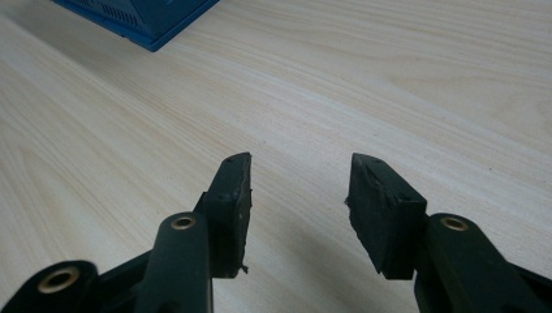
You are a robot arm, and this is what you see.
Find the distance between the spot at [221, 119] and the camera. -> Estimated at 18.2 cm.
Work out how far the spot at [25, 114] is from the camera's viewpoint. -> It's 21.8 cm away.
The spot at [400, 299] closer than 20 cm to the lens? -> yes
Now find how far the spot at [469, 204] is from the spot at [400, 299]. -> It comes to 5.4 cm.
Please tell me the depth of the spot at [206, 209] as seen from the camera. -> Depth: 7.1 cm.
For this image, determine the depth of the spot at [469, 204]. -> Depth: 12.9 cm.
